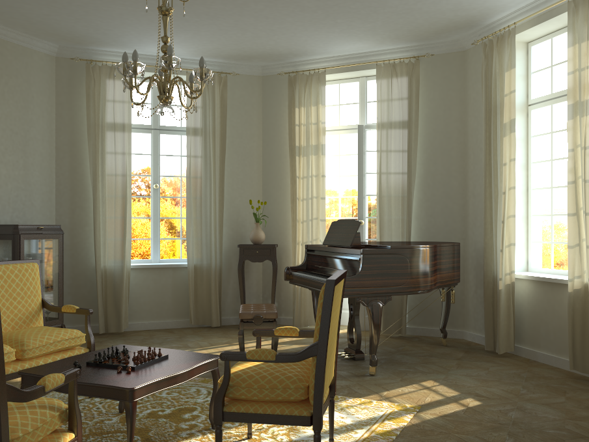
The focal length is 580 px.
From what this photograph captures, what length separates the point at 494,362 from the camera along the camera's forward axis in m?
5.70

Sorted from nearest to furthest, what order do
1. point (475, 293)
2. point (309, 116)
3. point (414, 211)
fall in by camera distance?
point (475, 293), point (414, 211), point (309, 116)

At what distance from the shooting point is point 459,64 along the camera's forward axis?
700 cm

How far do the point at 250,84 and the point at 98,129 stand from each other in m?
2.17

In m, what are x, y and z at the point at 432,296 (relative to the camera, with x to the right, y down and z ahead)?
(1.71, 0.94, 7.11)

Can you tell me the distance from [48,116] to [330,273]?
4095 millimetres

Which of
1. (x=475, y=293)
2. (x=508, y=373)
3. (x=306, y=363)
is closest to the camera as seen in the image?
(x=306, y=363)

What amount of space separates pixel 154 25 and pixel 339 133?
2.82 meters

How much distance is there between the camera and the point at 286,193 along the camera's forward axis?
8.01 m

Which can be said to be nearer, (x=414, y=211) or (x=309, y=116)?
(x=414, y=211)

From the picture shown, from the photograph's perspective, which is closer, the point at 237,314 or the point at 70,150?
the point at 70,150

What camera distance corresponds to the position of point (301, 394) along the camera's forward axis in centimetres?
301

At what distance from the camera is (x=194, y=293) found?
7788 mm

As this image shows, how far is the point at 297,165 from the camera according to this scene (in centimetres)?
775

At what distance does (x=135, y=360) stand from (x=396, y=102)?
15.8 feet

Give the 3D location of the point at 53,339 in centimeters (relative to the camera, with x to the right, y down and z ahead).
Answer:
(-175, 86, 423)

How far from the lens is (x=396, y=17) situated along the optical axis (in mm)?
6181

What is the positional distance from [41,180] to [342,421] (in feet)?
16.4

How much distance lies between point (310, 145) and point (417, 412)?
4276mm

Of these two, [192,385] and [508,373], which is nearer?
[192,385]

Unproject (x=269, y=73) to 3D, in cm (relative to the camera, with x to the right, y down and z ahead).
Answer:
(-35, -206, 813)

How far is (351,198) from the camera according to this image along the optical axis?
793 centimetres

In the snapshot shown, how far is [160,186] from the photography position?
803 centimetres
